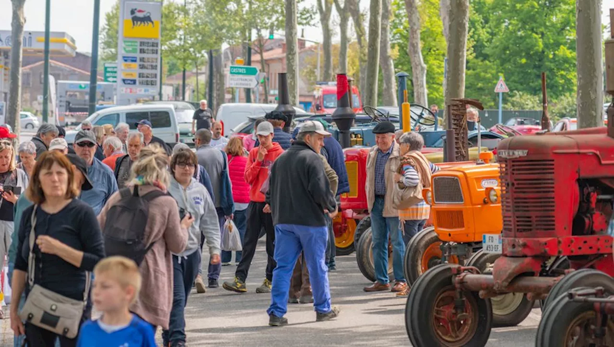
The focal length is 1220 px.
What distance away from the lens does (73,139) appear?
33.7 meters

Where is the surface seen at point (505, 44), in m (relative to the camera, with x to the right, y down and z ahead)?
(12.70, -8.26, 77.94)

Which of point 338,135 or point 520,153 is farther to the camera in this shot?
point 338,135

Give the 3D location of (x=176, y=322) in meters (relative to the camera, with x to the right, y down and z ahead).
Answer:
(-0.93, 1.07, 8.72)

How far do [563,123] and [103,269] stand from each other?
15.5 metres

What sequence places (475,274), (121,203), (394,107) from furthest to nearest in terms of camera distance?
1. (394,107)
2. (475,274)
3. (121,203)

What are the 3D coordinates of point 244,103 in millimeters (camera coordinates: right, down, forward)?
(-1799, -1998, 34969)

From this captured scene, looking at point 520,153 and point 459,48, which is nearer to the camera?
point 520,153

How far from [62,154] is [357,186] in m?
9.58

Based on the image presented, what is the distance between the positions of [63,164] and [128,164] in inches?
243

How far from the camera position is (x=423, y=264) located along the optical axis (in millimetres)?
12211

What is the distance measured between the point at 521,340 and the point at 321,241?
1.95 meters

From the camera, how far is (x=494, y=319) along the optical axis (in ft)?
34.5

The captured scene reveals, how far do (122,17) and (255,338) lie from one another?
4442 centimetres

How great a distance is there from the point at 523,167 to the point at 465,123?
481 centimetres

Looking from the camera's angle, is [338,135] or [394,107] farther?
[394,107]

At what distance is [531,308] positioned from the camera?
10.9 meters

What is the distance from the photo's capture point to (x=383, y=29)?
152 ft

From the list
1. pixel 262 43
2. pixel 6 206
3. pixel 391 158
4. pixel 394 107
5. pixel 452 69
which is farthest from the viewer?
pixel 262 43

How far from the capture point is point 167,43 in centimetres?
7931

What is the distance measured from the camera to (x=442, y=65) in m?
72.9

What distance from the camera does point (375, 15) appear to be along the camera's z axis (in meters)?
37.5

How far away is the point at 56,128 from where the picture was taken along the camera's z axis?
49.6ft
